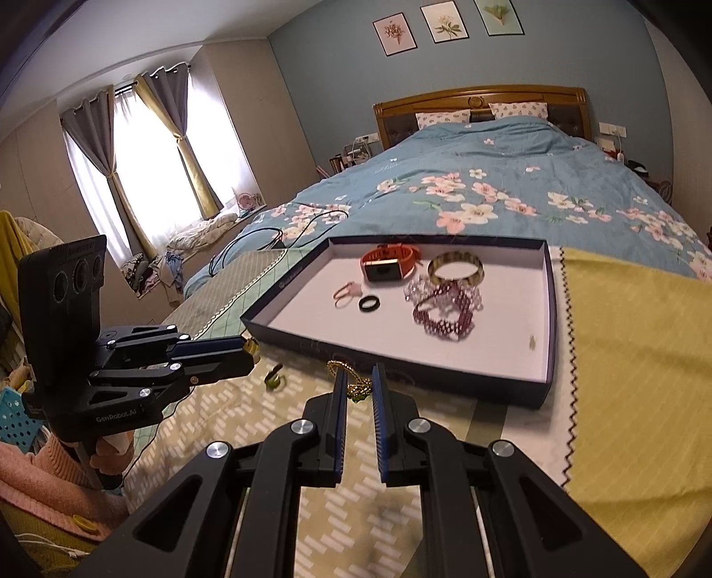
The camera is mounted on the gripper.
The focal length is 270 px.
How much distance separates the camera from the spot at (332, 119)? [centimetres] 227.8 centimetres
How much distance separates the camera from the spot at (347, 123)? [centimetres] 223.5 centimetres
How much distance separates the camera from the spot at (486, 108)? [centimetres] 144.5 centimetres
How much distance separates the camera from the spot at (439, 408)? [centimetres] 17.5 centimetres
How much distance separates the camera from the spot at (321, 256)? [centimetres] 38.7 centimetres
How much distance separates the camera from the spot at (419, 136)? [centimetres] 167.1 centimetres
